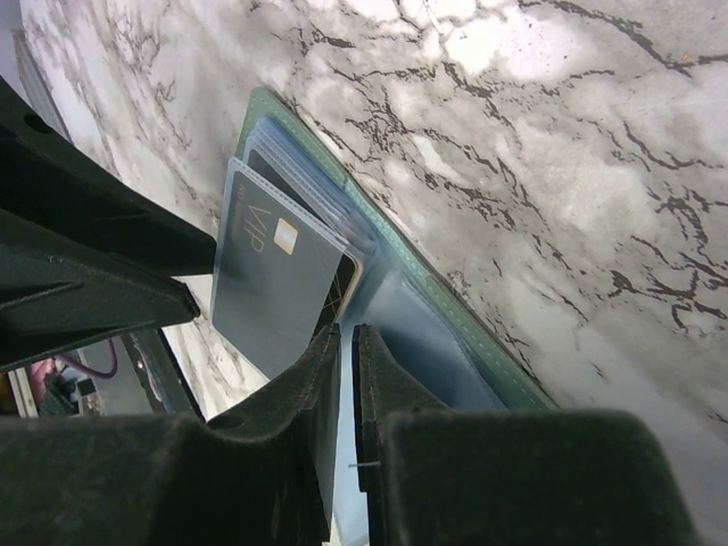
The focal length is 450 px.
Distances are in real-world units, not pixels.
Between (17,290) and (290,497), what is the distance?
130 millimetres

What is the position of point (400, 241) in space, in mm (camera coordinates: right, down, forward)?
(10, -11, 137)

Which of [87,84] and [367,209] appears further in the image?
[87,84]

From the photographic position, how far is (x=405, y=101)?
123 millimetres

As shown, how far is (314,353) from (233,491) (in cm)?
6.9

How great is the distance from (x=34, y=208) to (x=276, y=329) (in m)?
0.100

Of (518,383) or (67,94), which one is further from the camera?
(67,94)

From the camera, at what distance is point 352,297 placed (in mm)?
150

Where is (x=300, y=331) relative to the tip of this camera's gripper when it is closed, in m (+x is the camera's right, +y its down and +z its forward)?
(-0.019, 0.001, 0.019)

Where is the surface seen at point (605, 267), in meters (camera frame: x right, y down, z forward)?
(0.050, -0.002, 0.093)

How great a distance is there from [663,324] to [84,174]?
0.183 metres

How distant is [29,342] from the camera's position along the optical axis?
15.6 centimetres

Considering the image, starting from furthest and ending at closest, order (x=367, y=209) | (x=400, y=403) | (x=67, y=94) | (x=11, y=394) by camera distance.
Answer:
(x=11, y=394) > (x=67, y=94) > (x=367, y=209) > (x=400, y=403)

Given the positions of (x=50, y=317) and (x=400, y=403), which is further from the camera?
(x=50, y=317)

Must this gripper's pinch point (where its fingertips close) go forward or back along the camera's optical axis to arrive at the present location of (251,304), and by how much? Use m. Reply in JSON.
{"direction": "forward", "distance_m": 0.036}

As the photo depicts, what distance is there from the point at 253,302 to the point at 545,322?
0.119 metres

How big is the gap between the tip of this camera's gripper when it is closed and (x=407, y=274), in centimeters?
3.0

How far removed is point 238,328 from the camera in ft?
0.657

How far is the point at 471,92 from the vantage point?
4.22 inches

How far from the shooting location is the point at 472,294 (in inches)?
4.79

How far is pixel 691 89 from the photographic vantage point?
0.076m

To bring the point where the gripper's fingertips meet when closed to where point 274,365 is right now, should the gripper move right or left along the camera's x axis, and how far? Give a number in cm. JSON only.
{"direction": "left", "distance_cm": 3.4}

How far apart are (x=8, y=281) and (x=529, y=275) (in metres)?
0.160

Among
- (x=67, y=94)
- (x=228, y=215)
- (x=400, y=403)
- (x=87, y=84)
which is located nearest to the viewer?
(x=400, y=403)

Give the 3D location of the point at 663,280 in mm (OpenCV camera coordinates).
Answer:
(58, 1, 86)

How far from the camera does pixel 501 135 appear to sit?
0.342 ft

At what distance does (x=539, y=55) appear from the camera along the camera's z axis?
93 mm
